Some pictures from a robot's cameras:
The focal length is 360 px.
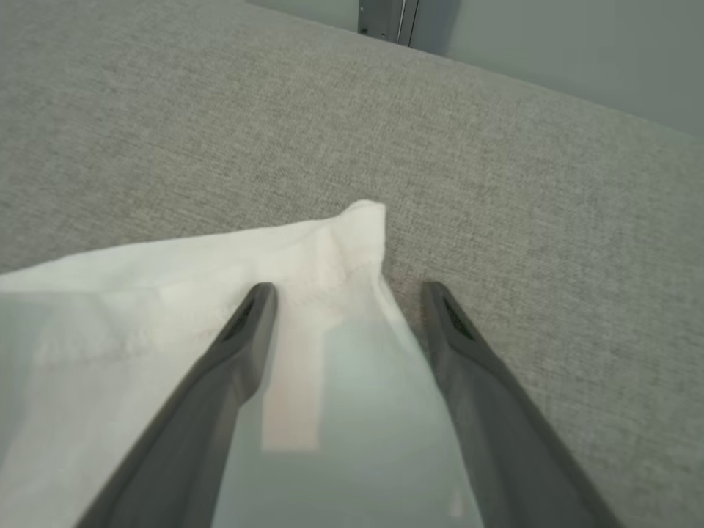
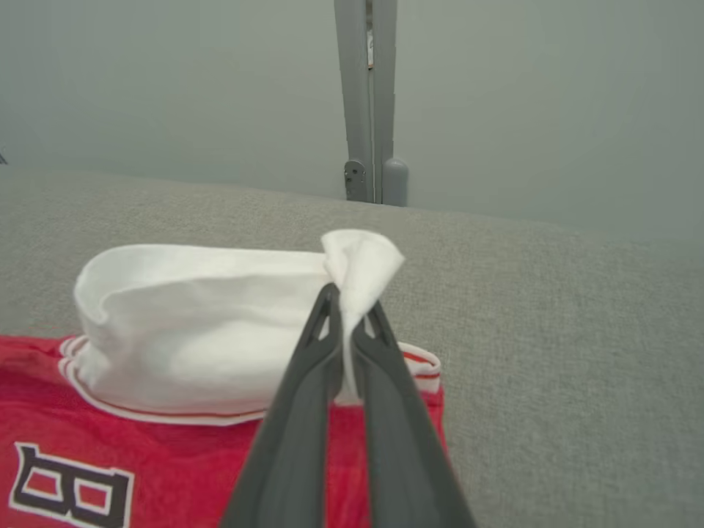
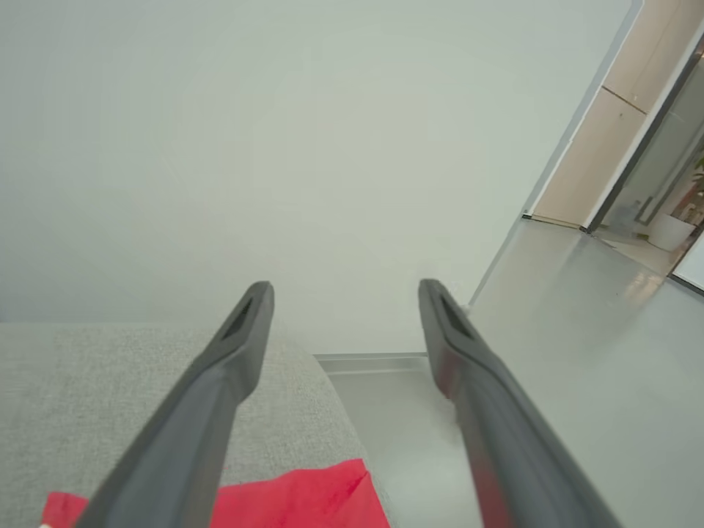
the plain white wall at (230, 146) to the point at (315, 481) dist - 18.4 inches
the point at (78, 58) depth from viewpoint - 16.2 inches
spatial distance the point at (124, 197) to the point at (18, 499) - 16.9 inches
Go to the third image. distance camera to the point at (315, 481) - 9.8 inches
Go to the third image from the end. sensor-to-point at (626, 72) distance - 14.4 inches
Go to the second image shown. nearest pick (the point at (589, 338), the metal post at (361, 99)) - The point at (589, 338)
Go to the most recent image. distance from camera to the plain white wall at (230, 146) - 21.3 inches
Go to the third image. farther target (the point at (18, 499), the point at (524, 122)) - The point at (524, 122)
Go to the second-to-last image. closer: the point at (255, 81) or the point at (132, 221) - The point at (132, 221)
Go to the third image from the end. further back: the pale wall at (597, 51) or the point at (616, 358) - The pale wall at (597, 51)
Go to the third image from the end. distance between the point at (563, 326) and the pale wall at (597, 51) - 15.0 inches
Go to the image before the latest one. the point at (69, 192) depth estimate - 13.8 inches
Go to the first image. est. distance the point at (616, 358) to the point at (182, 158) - 6.0 inches
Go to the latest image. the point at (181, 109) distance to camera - 19.2 inches
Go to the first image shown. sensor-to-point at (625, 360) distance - 4.5 inches
